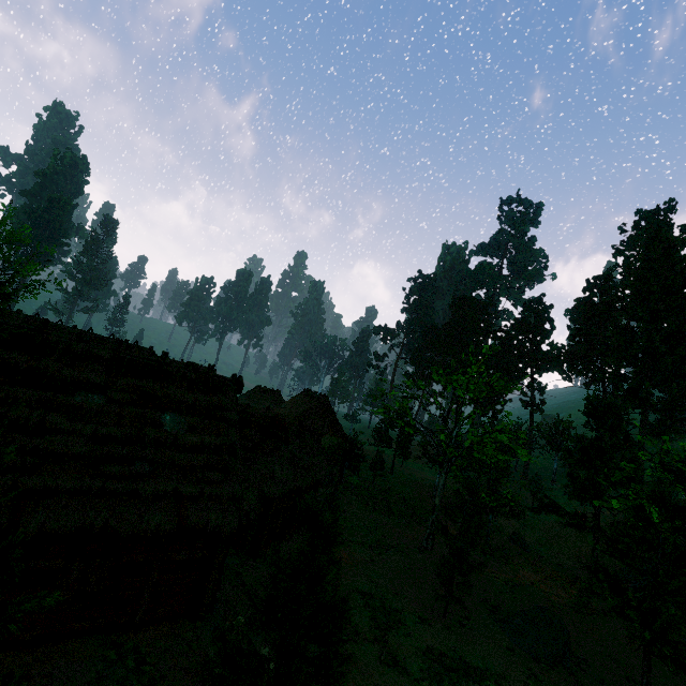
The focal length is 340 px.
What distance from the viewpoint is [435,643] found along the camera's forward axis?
47.0ft

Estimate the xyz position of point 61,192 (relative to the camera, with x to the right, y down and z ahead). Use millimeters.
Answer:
(-61472, -32902, 74938)

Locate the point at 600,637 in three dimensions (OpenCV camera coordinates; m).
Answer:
(13.46, 15.36, 17.91)

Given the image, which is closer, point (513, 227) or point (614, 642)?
point (614, 642)

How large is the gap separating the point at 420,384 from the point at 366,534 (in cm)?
1141

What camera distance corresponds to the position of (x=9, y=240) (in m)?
32.6

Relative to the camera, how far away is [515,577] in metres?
22.6

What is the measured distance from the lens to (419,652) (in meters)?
13.5

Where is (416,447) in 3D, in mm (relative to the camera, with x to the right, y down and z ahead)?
(14275, 20319, 66688)

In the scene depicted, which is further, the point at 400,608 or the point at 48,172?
the point at 48,172

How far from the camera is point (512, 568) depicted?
23984mm

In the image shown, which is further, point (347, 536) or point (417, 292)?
point (417, 292)

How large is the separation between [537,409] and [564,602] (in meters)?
36.6

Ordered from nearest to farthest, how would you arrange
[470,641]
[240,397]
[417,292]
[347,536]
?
1. [470,641]
2. [347,536]
3. [240,397]
4. [417,292]

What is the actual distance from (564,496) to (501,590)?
27.5 metres

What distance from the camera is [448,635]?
1514 centimetres

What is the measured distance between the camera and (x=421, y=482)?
4028 cm

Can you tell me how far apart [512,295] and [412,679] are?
75.7 meters

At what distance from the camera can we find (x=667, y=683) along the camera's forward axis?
15.7 m

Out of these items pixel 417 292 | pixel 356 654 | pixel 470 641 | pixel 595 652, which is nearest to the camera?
pixel 356 654

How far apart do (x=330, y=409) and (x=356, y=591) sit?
87.0ft

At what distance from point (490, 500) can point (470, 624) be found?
9557mm

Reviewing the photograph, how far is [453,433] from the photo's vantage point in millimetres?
25172
